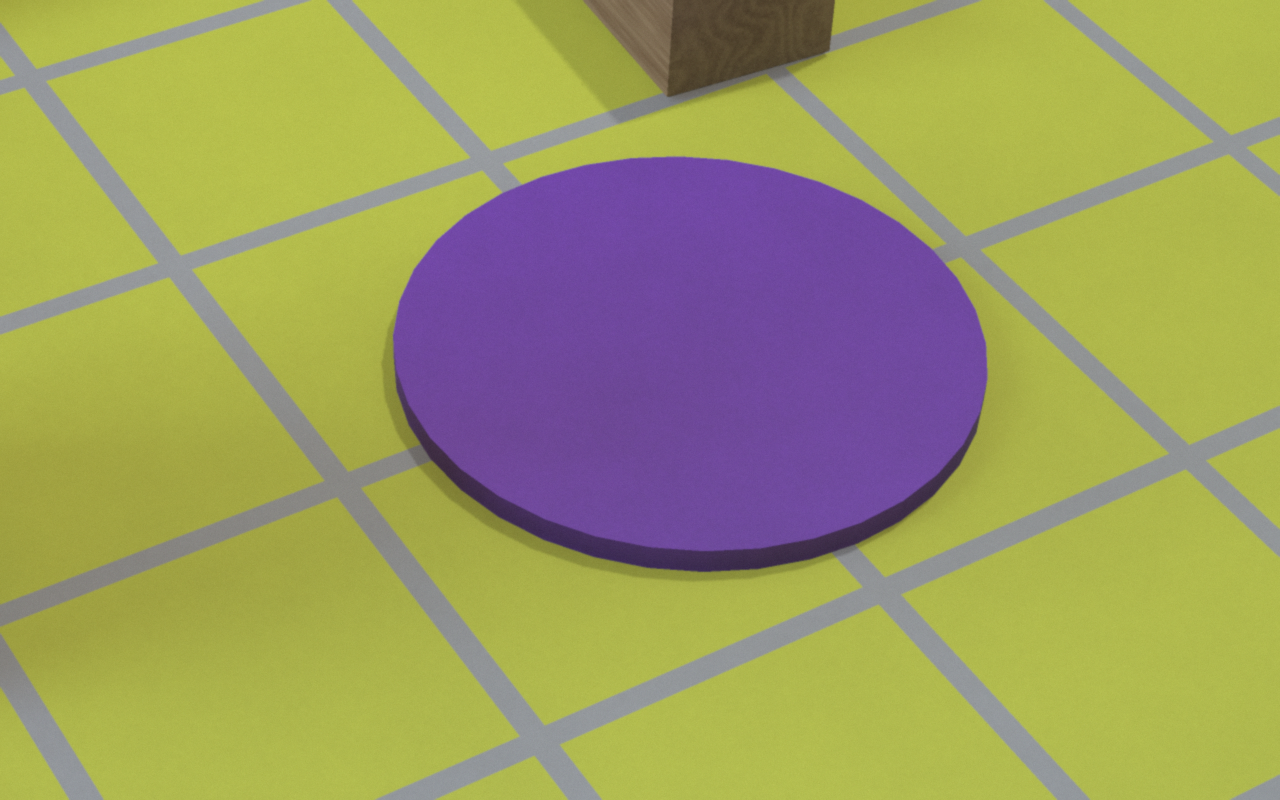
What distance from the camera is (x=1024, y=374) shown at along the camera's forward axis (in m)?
0.43

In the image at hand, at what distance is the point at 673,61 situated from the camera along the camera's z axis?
467 mm

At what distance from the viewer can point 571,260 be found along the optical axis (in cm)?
43.5

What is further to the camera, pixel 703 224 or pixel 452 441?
pixel 703 224

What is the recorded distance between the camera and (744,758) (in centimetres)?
37.1

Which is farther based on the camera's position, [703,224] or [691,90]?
[691,90]

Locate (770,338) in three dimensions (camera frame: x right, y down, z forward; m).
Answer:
(0.019, -0.009, 0.425)

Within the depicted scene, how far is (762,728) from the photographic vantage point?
375 mm

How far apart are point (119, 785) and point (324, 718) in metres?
0.03

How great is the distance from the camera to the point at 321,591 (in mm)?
389

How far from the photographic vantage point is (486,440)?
1.332 feet

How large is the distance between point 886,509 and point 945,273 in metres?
0.05

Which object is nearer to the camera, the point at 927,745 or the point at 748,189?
the point at 927,745

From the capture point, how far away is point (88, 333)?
16.72 inches

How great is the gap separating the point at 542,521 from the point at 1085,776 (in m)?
0.08

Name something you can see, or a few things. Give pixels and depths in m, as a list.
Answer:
- coaster [689,363]: 0.420 m

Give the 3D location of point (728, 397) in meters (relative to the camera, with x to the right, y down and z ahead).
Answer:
(0.012, 0.000, 0.415)
